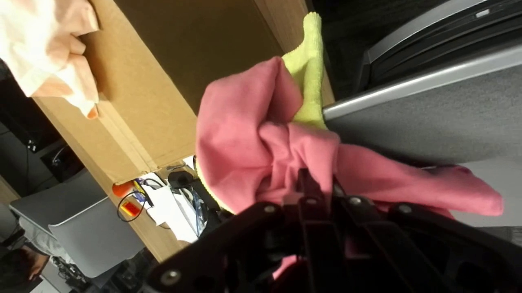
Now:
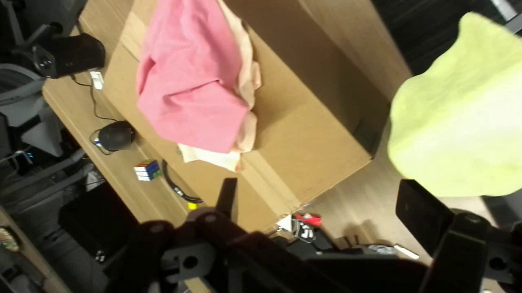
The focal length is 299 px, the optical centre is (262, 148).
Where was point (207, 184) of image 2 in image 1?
[72, 120]
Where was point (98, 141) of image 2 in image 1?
out of view
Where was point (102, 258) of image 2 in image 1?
[34, 148]
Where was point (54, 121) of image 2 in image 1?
out of view
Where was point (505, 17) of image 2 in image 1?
out of view
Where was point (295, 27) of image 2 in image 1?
out of view
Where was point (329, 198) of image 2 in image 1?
hidden
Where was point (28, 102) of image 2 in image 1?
out of view
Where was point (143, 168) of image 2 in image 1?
hidden
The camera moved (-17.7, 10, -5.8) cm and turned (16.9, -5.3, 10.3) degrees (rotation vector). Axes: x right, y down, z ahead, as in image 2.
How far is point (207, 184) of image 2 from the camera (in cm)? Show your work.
Same point in image 1: (72, 120)
Lens distortion: small
With the camera's turn undone = (72, 120) rotated by (-16.9, 5.3, -10.3) degrees = (109, 240)
Parallax in x = 109 - 207 = -98 px
Pixels from centre = 109 - 262 = -153 px
Depth = (focal length * move right - pixels from centre * move ahead) / parallax = (299 * (-17.7) - (-153) * (-5.8)) / (-98) = (-5292.3 - 887.4) / (-98) = -6179.7 / (-98) = 63.1 cm
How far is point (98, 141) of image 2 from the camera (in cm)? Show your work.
Same point in image 1: out of view, so can't triangulate
Estimated depth: about 104.7 cm
